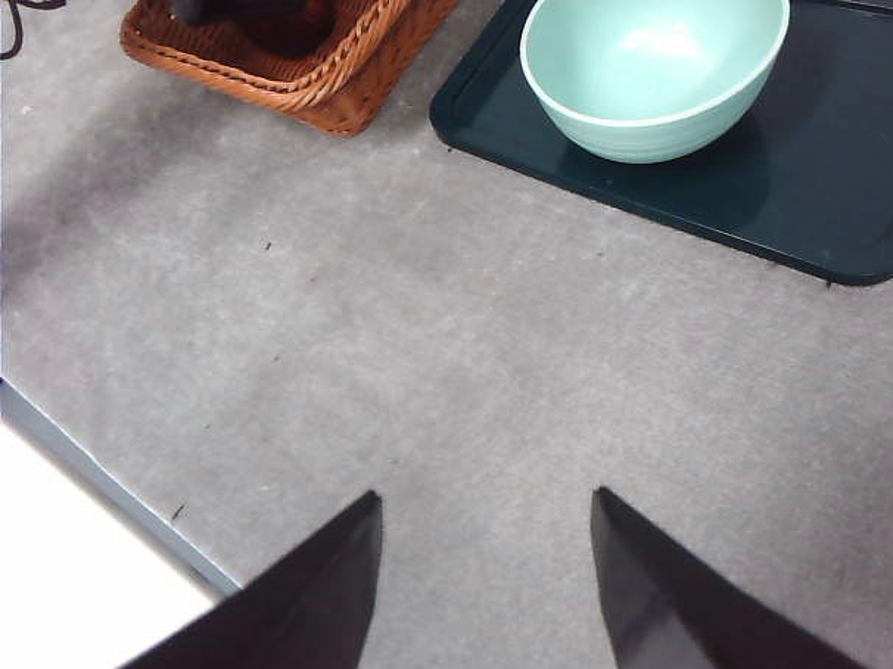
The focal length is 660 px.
I want to know how far the dark tray @ (823, 184) is from the camera. Answer: About 312 millimeters.
What's the left-right separation from the fingertips to the pale green bowl @ (643, 80)? Answer: 87 millimeters to the right.
Alignment to the dark tray @ (823, 184), two components please: lateral and vertical. Answer: 158 millimeters to the right and 32 millimeters up.
Estimate the camera's range to the pale green bowl @ (643, 80). Answer: About 363 millimeters.
